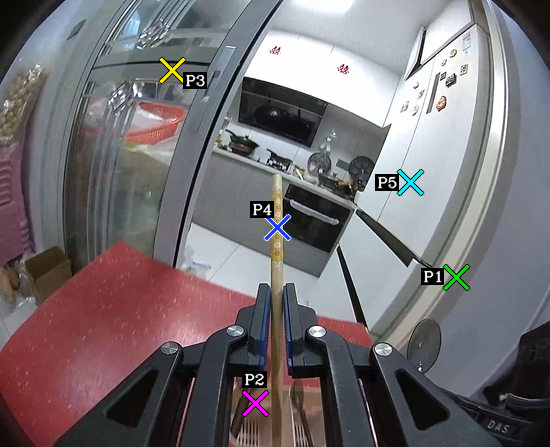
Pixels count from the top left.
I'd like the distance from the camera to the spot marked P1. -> Maybe 13.4 inches.
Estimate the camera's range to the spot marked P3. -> It's about 14.0 inches away.
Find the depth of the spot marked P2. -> Its depth is about 6.6 inches.
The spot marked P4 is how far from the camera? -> Approximately 5.8 inches.
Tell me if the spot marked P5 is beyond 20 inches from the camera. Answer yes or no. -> yes
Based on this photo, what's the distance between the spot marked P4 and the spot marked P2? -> I get 7.2 inches.
